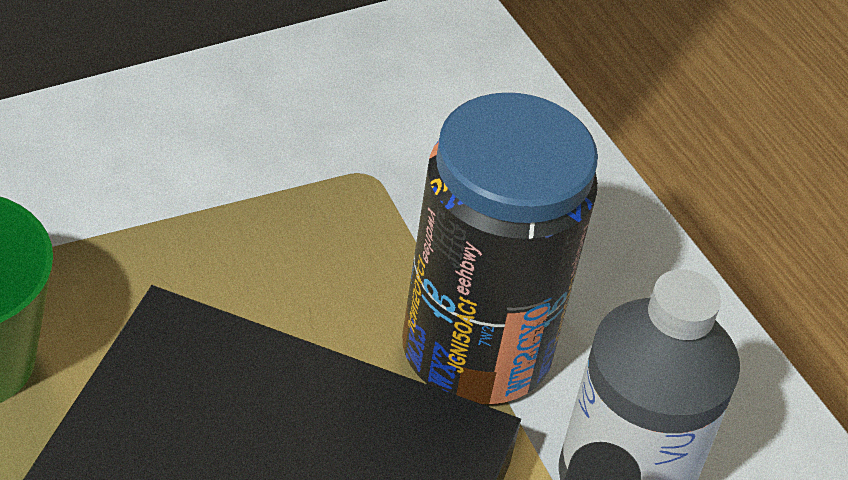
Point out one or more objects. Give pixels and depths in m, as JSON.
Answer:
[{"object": "jar", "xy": [498, 245], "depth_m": 0.750}]

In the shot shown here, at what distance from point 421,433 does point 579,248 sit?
0.116 meters

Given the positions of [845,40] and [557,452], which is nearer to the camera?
[557,452]

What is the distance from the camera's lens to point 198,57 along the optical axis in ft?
3.283

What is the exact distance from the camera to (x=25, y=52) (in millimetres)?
1068

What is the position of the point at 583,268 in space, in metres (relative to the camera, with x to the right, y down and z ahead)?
(0.089, 0.016, 0.918)

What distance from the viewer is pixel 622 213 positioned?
95.0 centimetres

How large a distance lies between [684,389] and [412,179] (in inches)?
10.68

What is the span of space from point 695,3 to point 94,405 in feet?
5.192

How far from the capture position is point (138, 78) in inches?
38.70

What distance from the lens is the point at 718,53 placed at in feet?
7.048

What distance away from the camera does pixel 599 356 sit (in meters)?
0.748

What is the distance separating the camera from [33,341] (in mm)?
800

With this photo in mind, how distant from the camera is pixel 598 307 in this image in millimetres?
900

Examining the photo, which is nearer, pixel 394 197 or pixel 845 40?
pixel 394 197

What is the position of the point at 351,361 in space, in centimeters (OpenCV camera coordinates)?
(-3.6, 6.0, 80.6)

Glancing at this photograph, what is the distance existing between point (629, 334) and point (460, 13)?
37.3cm

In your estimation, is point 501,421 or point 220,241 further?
point 220,241
